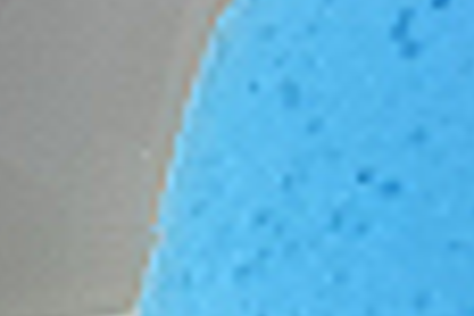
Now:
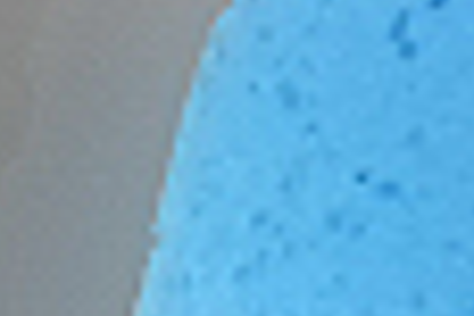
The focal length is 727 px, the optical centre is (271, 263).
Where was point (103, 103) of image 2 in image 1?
[122, 124]
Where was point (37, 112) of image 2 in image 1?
[79, 122]
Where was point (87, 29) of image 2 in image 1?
[121, 76]
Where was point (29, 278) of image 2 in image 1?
[52, 226]
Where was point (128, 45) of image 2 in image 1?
[145, 91]
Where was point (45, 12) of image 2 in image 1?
[97, 62]
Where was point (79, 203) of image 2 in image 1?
[94, 184]
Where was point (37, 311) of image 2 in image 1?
[53, 249]
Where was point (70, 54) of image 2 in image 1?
[107, 90]
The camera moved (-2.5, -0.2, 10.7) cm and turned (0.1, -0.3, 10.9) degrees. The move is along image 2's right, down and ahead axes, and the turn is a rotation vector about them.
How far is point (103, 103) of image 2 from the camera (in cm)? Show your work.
Match in image 1: (122, 124)
Lens distortion: small
Corrected for the turn = (122, 124) rotated by (-0.1, 0.3, -10.9) degrees = (103, 156)
Disparity in y = 156 - 103 = 53 px
Pixels from centre = 156 - 263 = -107 px
Depth = (focal length * move down - pixels from centre * move ahead) / disparity = (727 * (-0.2) - (-107) * 10.7) / 53 = (-145.4 - (-1144.9)) / 53 = 999.5 / 53 = 18.9 cm
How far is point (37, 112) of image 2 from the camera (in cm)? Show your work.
Match in image 1: (79, 122)
Lens distortion: small
Corrected for the turn = (79, 122) rotated by (-0.1, 0.3, -10.9) degrees = (60, 162)
Disparity in y = 162 - 112 = 50 px
Pixels from centre = 162 - 263 = -101 px
Depth = (focal length * move down - pixels from centre * move ahead) / disparity = (727 * (-0.2) - (-101) * 10.7) / 50 = (-145.4 - (-1080.7)) / 50 = 935.3 / 50 = 18.7 cm
